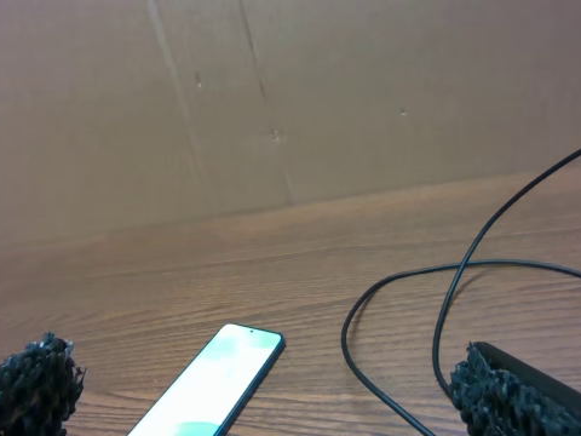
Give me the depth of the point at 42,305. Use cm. about 55.6 centimeters
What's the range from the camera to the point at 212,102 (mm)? about 614 millimeters
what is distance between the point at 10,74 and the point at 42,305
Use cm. about 41.5 centimeters
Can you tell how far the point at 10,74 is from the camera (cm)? about 66.1 centimeters
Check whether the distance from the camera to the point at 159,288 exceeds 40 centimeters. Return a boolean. true
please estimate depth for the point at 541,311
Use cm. about 33.3 centimeters
